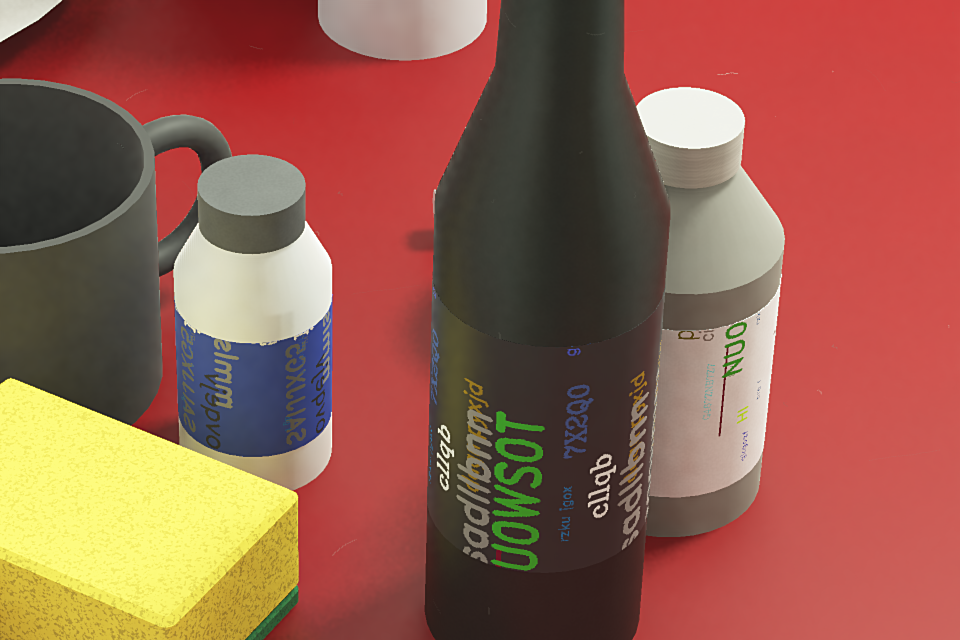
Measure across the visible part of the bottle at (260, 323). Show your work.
Actual size ≈ 4.4 cm
Edge pixels: (175, 323), (331, 323)
Apparent size = 331 - 175 = 156 px
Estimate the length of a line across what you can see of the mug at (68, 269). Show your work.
Actual size ≈ 9.0 cm
Edge pixels: (32, 385), (119, 106)
Apparent size = √((119 - 32)² + (385 - 106)²) = 292 px
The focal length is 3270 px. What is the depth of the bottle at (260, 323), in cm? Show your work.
Distance = focal length · actual size / apparent size = 3270 · 4.4 / 156 = 92.2 cm
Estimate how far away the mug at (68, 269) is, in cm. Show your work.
Distance = focal length · actual size / apparent size = 3270 · 9.0 / 292 = 100.8 cm
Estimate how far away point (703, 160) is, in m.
0.88
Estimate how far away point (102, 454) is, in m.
0.90
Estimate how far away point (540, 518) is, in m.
0.85
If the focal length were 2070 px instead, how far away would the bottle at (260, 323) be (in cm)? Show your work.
Distance = focal length · actual size / apparent size = 2070 · 4.4 / 156 = 58.4 cm
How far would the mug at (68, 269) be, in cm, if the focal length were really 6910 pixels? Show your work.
Distance = focal length · actual size / apparent size = 6910 · 9.0 / 292 = 213.0 cm
